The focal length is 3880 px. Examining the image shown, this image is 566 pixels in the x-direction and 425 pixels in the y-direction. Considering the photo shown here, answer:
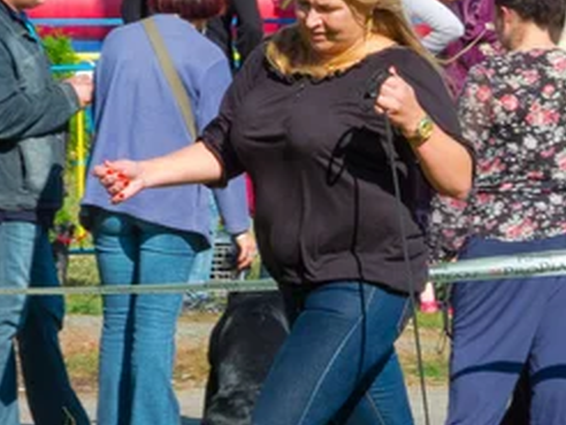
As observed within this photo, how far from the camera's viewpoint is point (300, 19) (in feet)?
33.9

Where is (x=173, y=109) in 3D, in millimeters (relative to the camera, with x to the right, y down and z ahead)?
(-431, -409, 15329)

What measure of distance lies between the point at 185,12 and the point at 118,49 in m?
0.31

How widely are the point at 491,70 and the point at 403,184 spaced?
2.89m

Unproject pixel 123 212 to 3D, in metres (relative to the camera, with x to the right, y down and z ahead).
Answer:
(-0.63, 0.00, 15.29)

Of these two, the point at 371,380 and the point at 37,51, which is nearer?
the point at 371,380

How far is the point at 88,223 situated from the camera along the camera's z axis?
608 inches

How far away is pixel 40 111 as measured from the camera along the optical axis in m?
15.5

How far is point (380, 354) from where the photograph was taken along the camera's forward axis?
1049 centimetres

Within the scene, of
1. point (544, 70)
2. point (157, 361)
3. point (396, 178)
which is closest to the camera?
point (396, 178)

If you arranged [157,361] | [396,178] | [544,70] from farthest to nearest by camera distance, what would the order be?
[157,361] → [544,70] → [396,178]

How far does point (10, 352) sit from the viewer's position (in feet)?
53.0

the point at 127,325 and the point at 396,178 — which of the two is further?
the point at 127,325

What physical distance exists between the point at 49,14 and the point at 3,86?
2323 cm

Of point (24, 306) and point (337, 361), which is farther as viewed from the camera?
point (24, 306)

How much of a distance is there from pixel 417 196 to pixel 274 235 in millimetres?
433

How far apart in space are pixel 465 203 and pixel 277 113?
123 inches

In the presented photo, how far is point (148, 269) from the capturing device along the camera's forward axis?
1539cm

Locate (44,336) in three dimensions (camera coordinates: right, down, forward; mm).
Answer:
(-1005, 525, 16395)

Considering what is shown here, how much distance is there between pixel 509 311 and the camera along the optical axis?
13085 mm

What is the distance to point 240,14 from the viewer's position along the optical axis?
18480 mm

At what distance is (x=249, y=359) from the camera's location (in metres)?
15.8

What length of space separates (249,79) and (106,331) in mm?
5311
